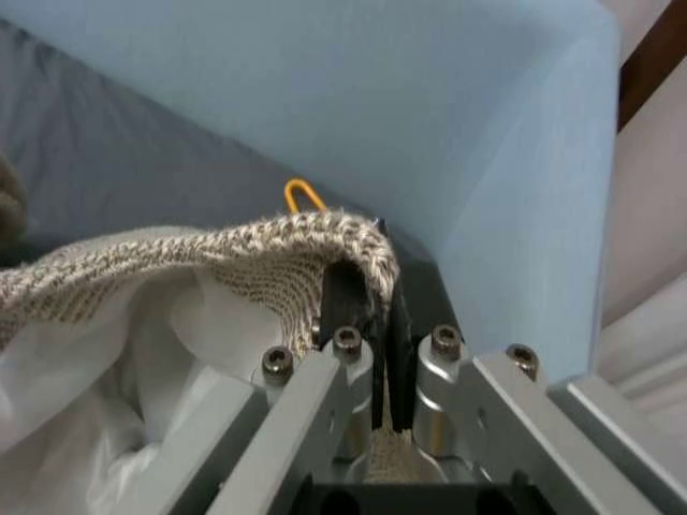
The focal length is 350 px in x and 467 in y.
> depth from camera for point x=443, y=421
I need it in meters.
~0.093 m
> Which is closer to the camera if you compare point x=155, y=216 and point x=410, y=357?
Point x=410, y=357
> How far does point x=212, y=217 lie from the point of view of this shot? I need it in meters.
~0.556 m
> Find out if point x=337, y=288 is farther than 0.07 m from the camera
Yes
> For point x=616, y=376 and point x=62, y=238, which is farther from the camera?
Point x=616, y=376
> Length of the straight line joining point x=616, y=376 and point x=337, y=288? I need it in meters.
~1.120 m
